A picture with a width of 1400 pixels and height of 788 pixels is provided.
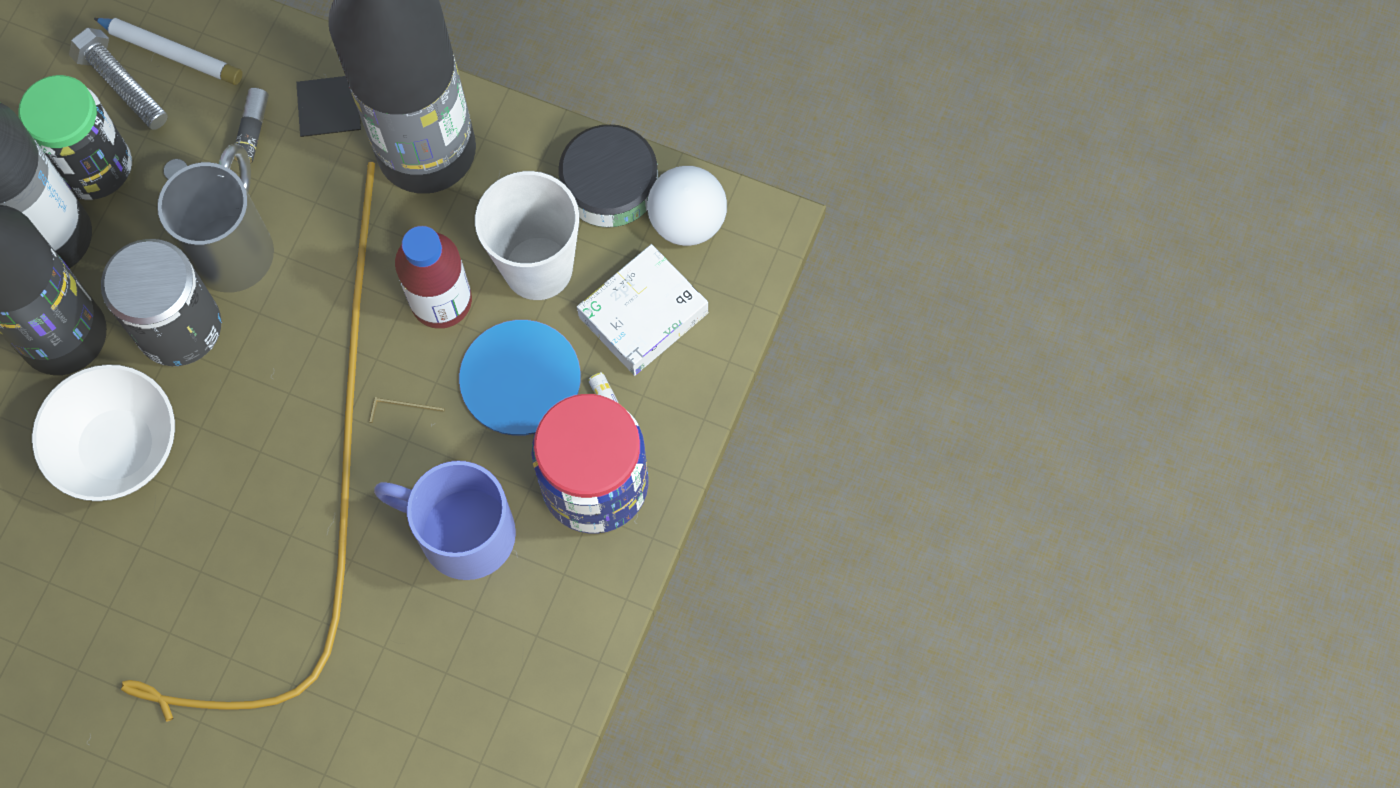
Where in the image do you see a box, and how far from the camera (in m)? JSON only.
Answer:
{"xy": [643, 309], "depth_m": 1.765}

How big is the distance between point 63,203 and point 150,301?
0.447 ft

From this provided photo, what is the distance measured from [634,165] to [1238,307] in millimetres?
974

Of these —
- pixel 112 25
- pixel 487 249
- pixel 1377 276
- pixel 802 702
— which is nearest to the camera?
pixel 487 249

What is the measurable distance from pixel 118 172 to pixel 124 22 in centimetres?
15.3

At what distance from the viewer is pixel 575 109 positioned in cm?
257.1

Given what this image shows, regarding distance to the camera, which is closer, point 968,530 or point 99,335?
point 99,335

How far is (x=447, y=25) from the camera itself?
2.610 metres

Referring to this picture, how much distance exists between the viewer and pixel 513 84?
8.474 ft

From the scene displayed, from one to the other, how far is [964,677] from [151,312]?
3.473ft

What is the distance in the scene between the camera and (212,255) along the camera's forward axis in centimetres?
172.5

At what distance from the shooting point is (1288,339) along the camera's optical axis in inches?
97.08

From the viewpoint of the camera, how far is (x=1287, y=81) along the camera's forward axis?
8.438ft

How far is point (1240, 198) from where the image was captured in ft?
8.279

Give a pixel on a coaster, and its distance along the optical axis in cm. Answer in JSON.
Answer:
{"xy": [518, 375], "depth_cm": 177.2}

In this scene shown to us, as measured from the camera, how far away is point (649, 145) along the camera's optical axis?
1808mm

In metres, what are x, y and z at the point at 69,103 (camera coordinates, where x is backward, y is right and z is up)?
(-1.732, -0.519, 0.239)

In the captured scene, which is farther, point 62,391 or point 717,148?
point 717,148

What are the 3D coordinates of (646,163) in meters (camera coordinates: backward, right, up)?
(-1.799, -0.046, 0.197)
